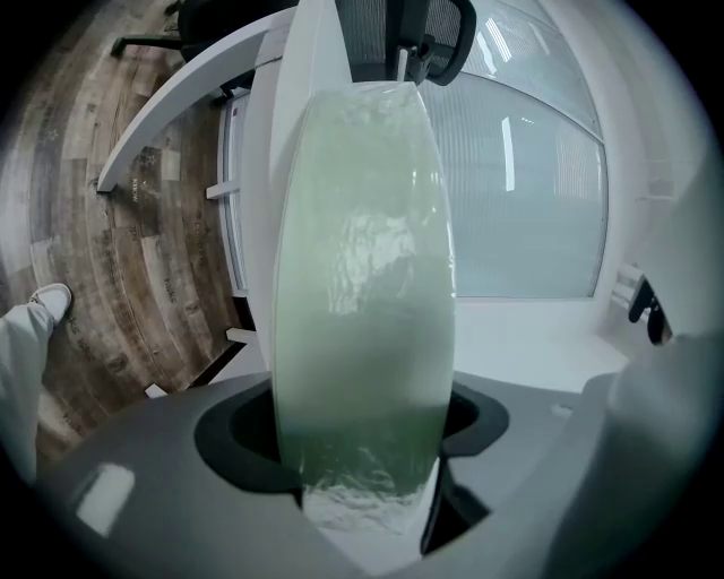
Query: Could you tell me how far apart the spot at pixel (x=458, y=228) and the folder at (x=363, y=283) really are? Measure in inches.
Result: 29.6 inches
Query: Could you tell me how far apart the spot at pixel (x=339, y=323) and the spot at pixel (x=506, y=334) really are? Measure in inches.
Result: 43.1 inches
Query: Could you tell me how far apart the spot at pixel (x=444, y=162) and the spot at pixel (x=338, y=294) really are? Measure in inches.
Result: 31.1 inches
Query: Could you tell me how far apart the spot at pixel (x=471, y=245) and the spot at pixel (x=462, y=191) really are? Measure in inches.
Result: 9.1 inches
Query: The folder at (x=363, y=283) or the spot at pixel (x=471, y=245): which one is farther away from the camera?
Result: the spot at pixel (x=471, y=245)
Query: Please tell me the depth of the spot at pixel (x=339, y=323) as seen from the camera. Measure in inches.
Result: 2.1 inches
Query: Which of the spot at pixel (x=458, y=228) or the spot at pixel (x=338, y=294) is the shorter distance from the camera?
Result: the spot at pixel (x=338, y=294)
